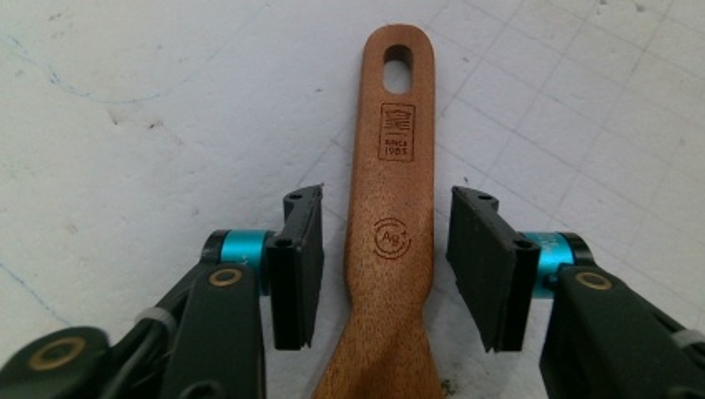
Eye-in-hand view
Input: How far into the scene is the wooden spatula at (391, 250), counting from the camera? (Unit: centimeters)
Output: Approximately 9.9 centimeters.
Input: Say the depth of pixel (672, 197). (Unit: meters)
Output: About 0.112 meters from the camera.
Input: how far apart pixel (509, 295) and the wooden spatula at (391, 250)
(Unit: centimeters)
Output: I'd say 3.7 centimeters.
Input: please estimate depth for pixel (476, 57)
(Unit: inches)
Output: 5.1 inches, roughly.
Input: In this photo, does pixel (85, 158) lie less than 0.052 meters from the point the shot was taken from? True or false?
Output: False
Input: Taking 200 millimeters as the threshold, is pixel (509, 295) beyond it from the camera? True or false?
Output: False
